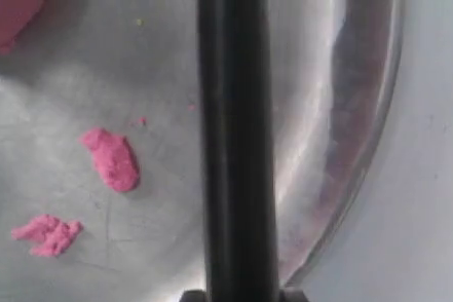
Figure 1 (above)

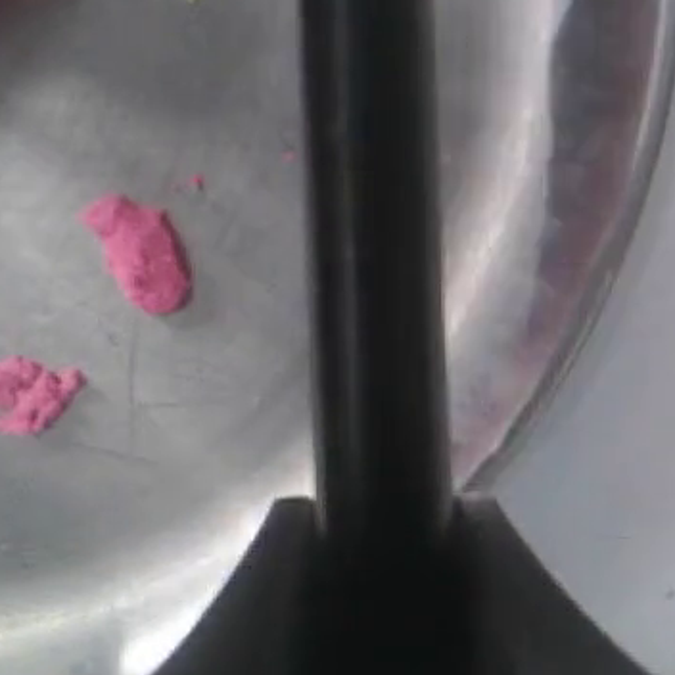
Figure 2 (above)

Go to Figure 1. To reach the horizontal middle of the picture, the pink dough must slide right.
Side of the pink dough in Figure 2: left.
